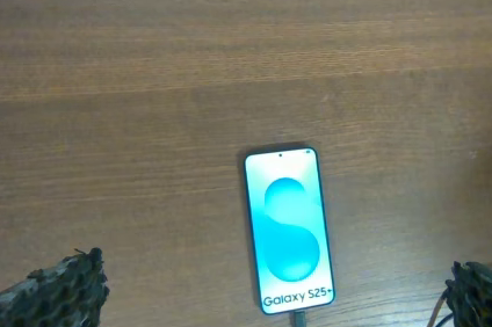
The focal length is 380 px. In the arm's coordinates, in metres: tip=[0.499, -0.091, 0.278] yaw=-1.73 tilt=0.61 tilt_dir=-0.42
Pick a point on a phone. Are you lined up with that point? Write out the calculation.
Phone: at (281, 172)
Going straight down, the gripper lands at: (231, 216)
Error right in the image ≈ 0.048 m
Error up in the image ≈ 0.044 m
Image right, in the arm's axes = (cos(yaw), sin(yaw)) = (cos(-1.73), sin(-1.73)) = (-0.159, -0.987)
Image up, in the arm's axes = (-sin(yaw), cos(yaw)) = (0.987, -0.159)
Move = error right × image right + error up × image up = 0.048 × (-0.159, -0.987) + 0.044 × (0.987, -0.159) = (0.036, -0.054) m
Goal = tip + move = (0.499, -0.091) + (0.036, -0.054) = (0.535, -0.145) m
Distance to move = √(0.036² + (-0.054)²) = 0.065 m
Lined up (within 0.02 m)? 0.065 ≥ 0.02, so no
